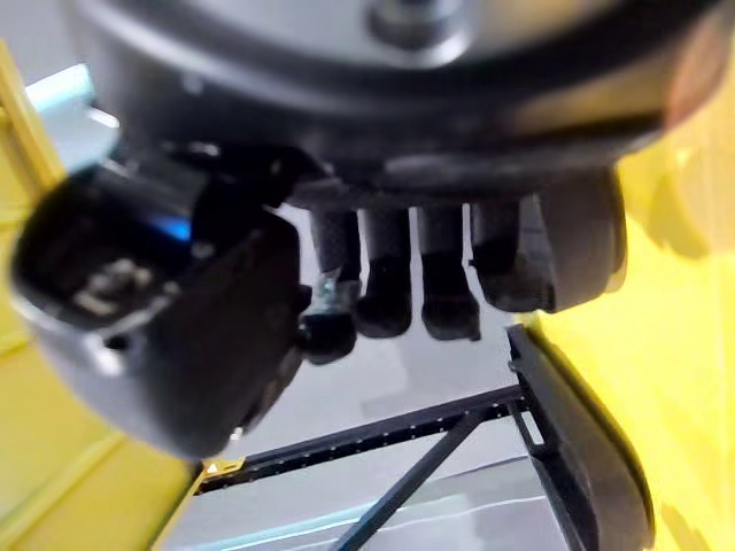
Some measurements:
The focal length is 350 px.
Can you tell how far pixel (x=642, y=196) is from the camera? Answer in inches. Its depth is about 6 inches.
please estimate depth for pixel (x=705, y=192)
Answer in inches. Looks like 5 inches.
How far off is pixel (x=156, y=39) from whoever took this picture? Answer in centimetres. It's 4 centimetres away.
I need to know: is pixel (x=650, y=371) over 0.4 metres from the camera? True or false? False
